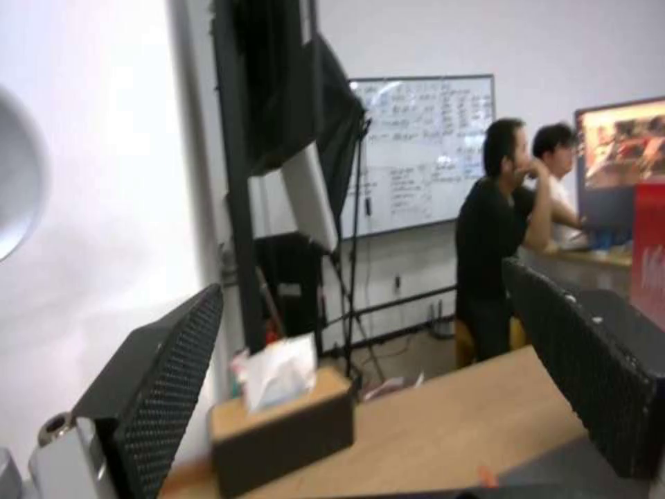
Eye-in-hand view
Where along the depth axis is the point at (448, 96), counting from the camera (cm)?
About 274 cm.
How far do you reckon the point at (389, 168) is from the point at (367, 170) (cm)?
About 18 cm.
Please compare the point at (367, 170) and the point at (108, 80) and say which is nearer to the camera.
The point at (108, 80).
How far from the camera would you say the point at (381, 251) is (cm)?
About 286 cm.
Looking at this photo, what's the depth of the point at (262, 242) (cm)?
About 254 cm.
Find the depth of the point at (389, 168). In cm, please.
About 262 cm.
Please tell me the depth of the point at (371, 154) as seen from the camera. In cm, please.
About 257 cm.
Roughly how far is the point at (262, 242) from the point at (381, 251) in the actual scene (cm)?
About 100 cm.
